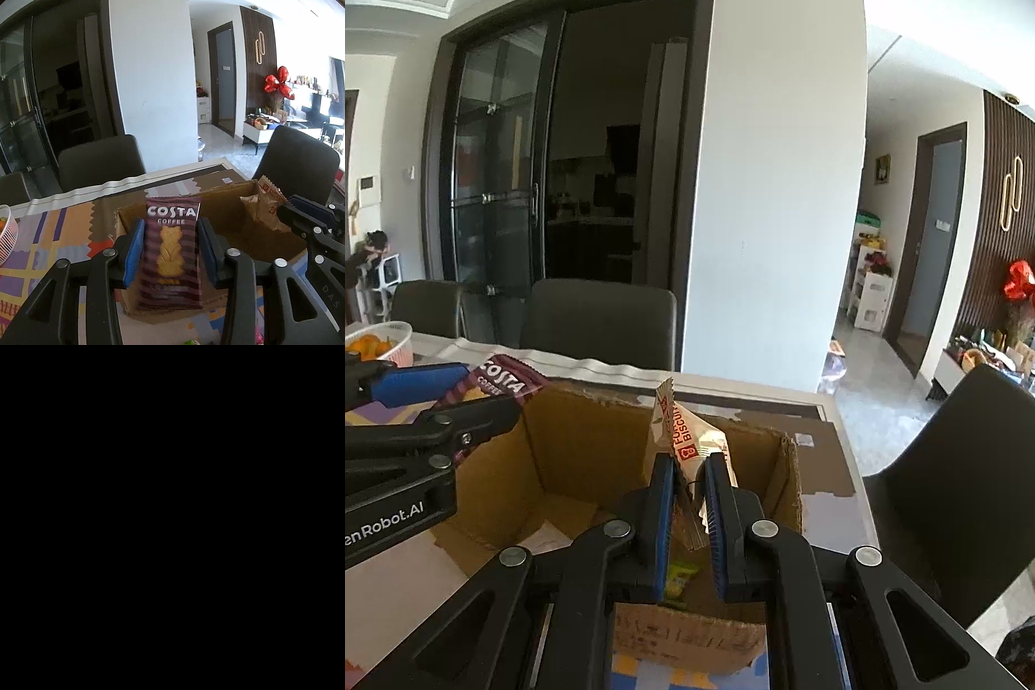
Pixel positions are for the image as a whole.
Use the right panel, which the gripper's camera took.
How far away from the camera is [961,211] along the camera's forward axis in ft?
5.599

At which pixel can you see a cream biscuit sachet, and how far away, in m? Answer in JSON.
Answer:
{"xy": [684, 449], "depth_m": 0.112}

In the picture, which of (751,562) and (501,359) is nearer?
(751,562)

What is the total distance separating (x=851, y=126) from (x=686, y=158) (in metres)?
0.628

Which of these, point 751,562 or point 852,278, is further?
point 852,278

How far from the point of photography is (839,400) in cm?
195.2

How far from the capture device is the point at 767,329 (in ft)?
4.358

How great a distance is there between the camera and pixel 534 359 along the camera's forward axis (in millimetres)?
610

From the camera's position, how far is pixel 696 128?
3.496 ft

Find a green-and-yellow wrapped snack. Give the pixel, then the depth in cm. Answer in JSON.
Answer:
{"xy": [679, 580], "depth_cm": 24.5}

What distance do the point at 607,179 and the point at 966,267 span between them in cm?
334.7

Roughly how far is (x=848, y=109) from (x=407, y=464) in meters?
1.412

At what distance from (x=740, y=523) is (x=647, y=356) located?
639 mm

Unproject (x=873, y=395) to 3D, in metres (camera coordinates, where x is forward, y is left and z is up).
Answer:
(2.041, -1.230, -0.325)

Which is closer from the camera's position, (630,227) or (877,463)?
(877,463)

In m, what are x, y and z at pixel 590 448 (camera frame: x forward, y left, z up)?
(0.274, 0.084, -0.087)

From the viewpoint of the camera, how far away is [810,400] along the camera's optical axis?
0.560 meters

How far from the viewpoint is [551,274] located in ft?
5.383

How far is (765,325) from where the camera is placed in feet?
4.341
